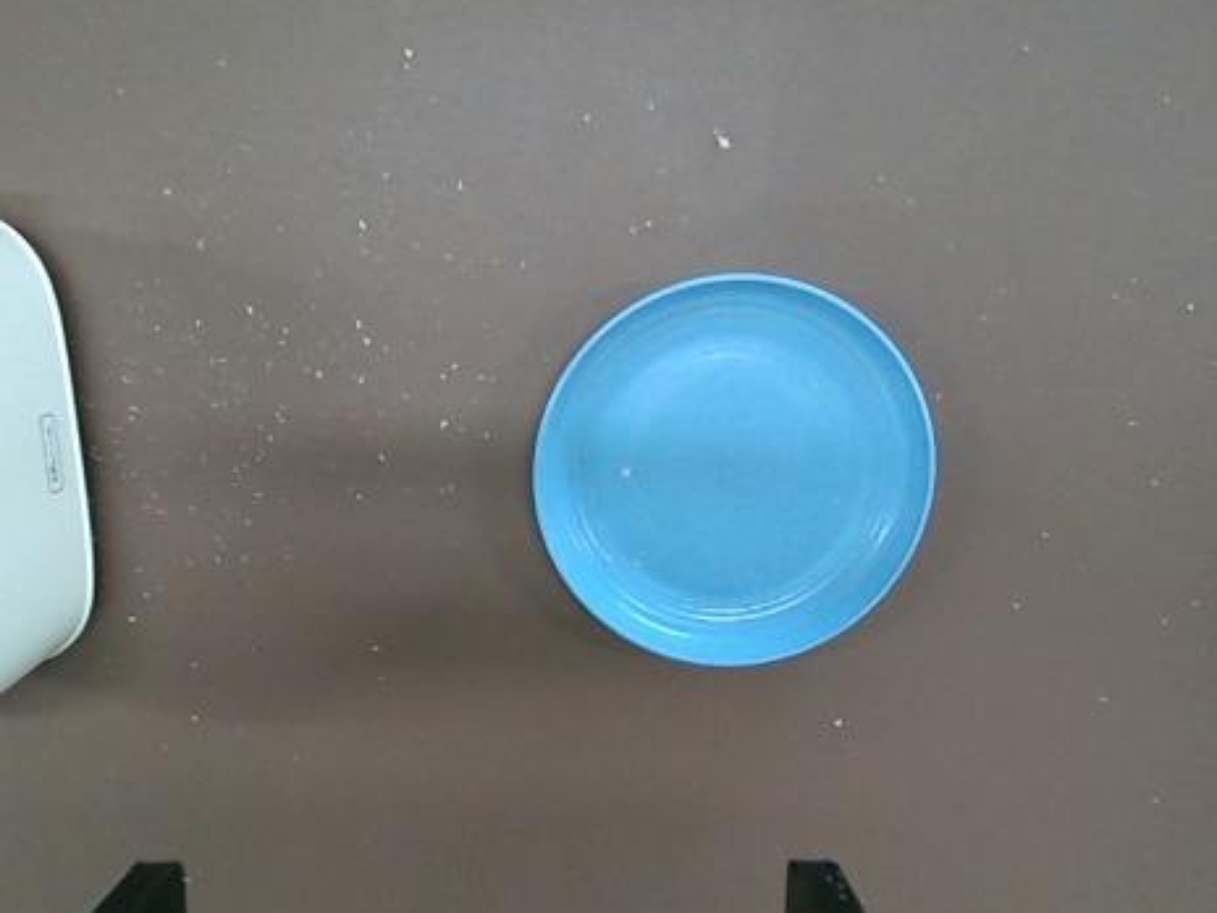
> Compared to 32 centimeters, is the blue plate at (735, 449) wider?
No.
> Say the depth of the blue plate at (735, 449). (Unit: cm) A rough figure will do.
Roughly 52 centimeters.
